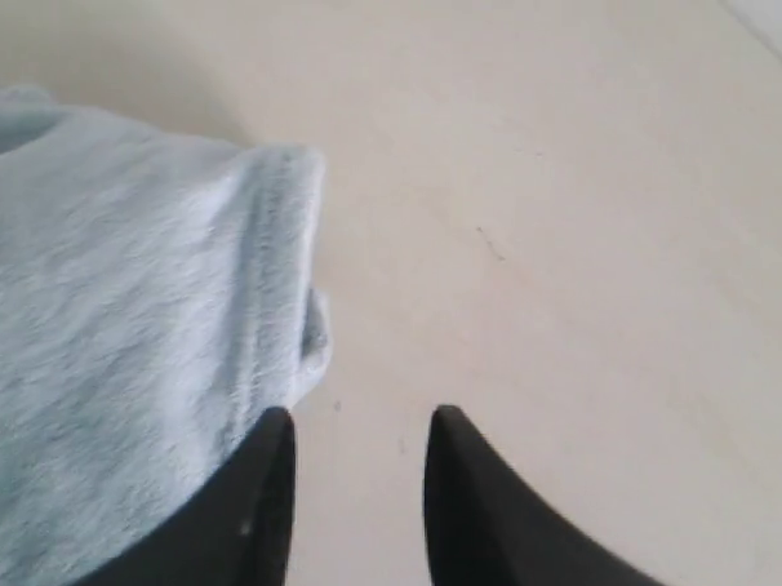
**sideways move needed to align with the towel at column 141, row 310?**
Left 8.2 cm

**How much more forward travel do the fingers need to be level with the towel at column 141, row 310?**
11.3 cm

